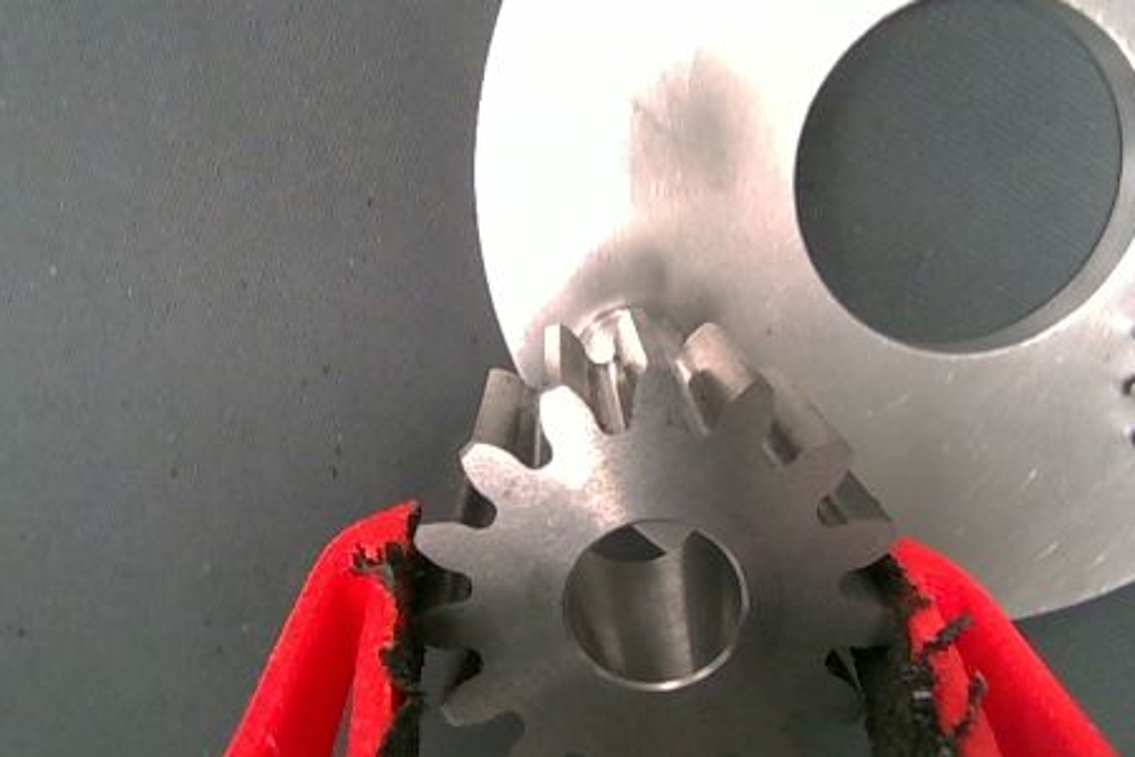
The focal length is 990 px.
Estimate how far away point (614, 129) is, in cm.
13.4
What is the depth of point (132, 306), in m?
0.144
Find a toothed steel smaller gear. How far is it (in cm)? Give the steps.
Pixel: (662, 435)
Edge pixels: (572, 752), (753, 371)
Span in the image = √((753 - 572)² + (752 - 371)²) = 422 px
Physical span ≈ 3.7 cm
Distance from the camera = focal length × physical span / span in the image = 990 × 3.7 / 422 = 8.7 cm
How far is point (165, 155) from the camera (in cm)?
14.0
